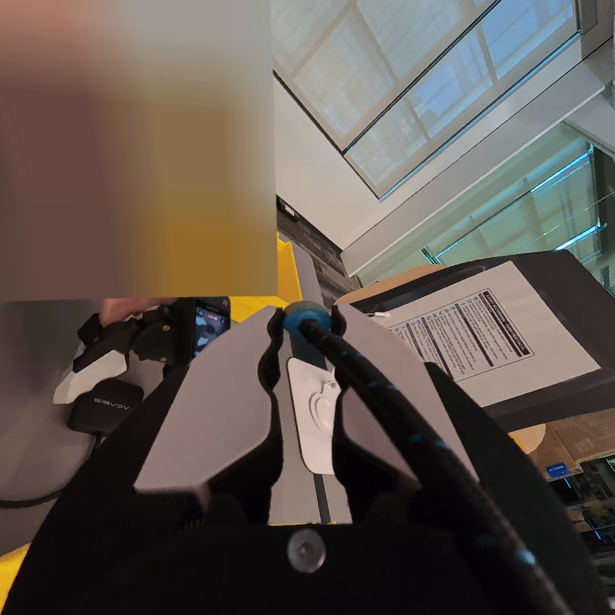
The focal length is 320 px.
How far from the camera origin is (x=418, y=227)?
3.749m

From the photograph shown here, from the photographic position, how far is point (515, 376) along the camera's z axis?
1.402 feet

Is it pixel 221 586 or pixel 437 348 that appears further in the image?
pixel 437 348

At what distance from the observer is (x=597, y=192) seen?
4.207m

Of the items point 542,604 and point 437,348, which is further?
point 437,348

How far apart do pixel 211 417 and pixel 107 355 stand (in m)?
0.250

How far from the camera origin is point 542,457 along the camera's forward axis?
7.879 ft

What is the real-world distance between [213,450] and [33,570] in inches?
1.27

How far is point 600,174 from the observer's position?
12.856ft

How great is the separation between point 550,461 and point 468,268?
8.923 ft

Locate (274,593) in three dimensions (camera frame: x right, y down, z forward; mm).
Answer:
(-5, 41, 43)

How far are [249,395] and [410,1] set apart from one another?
3.392 metres

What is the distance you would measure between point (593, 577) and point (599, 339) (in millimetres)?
547

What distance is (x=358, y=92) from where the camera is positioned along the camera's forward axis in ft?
9.386

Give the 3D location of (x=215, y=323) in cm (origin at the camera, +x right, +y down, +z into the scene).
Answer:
(-7.7, 1.4, 27.1)

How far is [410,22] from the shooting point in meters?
2.581

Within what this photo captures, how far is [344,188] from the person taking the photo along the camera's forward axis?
3432 millimetres

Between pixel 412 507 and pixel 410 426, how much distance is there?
1.7cm

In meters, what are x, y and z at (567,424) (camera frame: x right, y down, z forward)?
(2.002, 0.908, 2.391)

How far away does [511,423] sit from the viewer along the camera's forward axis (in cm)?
40.1
